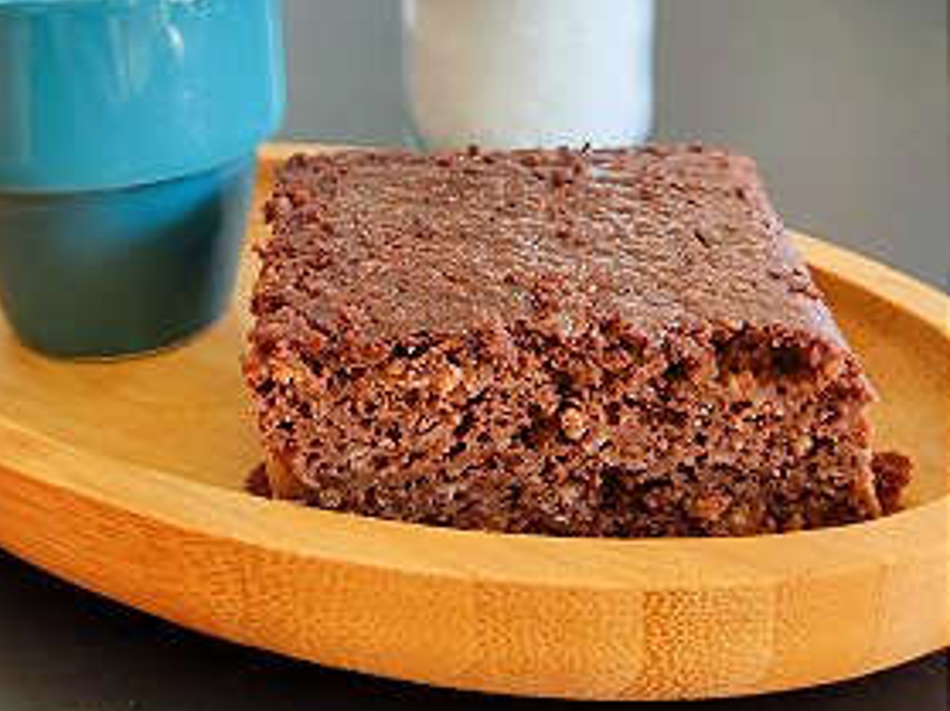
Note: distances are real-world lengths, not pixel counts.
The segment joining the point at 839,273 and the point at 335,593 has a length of 5 inches.
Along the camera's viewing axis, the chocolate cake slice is 13 inches out.
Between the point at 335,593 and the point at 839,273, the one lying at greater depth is the point at 839,273.
